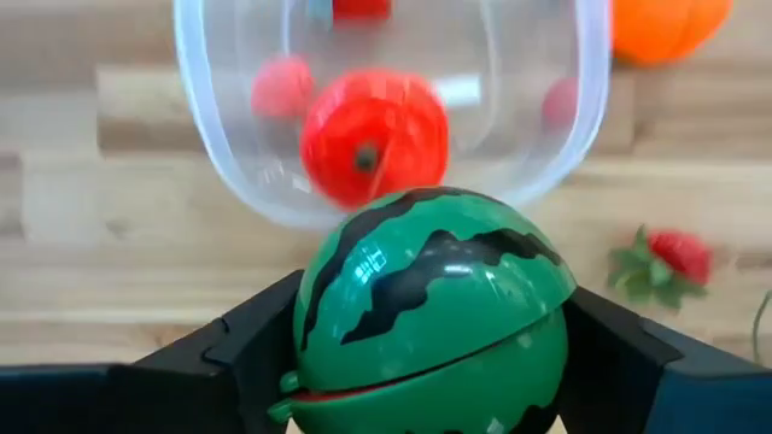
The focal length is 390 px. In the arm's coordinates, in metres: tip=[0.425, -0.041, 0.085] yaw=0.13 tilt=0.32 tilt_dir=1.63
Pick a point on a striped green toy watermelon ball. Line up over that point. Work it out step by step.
Striped green toy watermelon ball: pixel (431, 316)
Where the gripper would land: (425, 288)
Gap right in the picture ≈ -0.004 m
Gap up in the picture ≈ 0.005 m, after correcting for the viewing angle (in raw pixels, the point is below the landing spot)
Picture right, in the arm's axes = (cos(yaw), sin(yaw)) = (cos(0.13), sin(0.13)) = (0.992, 0.130)
Picture up, in the arm's axes = (-sin(yaw), cos(yaw)) = (-0.130, 0.992)
Move = gap right × picture right + gap up × picture up = -0.004 × (0.992, 0.130) + 0.005 × (-0.130, 0.992) = (-0.005, 0.004) m
Goal = tip + move = (0.425, -0.041) + (-0.005, 0.004) = (0.420, -0.037) m
Length of the move = √((-0.005)² + 0.004²) = 0.006 m
Lined up before moving (within 0.02 m)? 0.006 < 0.02, so yes
